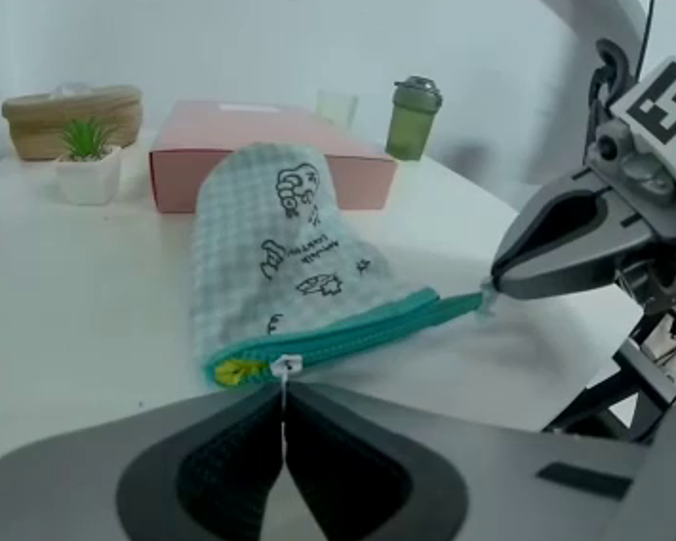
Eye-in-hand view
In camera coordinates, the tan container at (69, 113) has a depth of 246 mm.
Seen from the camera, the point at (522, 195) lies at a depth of 1239 mm.
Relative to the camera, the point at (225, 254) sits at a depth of 147 mm.
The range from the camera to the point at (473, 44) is 678 mm.
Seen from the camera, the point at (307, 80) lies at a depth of 577 mm.
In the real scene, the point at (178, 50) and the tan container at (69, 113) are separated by 297 mm, point to point.
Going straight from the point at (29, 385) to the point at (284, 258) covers 153 mm.
